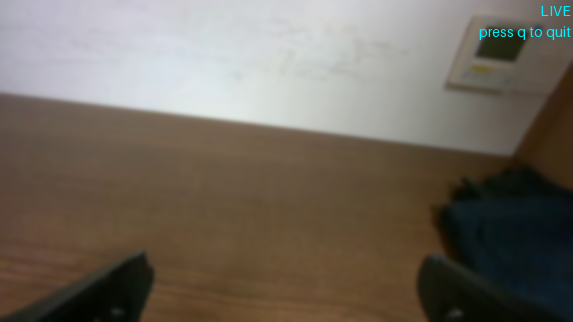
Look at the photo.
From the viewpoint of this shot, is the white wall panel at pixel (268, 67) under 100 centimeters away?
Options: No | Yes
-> Yes
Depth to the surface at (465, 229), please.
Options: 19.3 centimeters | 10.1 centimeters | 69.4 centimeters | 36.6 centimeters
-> 36.6 centimeters
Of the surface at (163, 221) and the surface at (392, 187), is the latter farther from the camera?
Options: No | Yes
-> Yes
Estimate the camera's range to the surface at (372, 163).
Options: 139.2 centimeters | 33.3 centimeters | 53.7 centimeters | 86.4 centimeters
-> 53.7 centimeters
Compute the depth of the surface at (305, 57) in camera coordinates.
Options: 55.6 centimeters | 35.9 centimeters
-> 55.6 centimeters
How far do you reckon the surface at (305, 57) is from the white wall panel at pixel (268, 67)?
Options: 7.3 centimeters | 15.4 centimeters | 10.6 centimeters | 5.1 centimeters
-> 7.3 centimeters
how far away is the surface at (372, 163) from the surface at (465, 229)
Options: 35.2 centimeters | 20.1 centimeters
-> 20.1 centimeters
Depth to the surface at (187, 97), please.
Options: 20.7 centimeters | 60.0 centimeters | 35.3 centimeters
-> 60.0 centimeters
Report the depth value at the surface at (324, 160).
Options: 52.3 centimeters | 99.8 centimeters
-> 52.3 centimeters
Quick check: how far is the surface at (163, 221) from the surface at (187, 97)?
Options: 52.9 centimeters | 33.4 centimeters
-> 33.4 centimeters
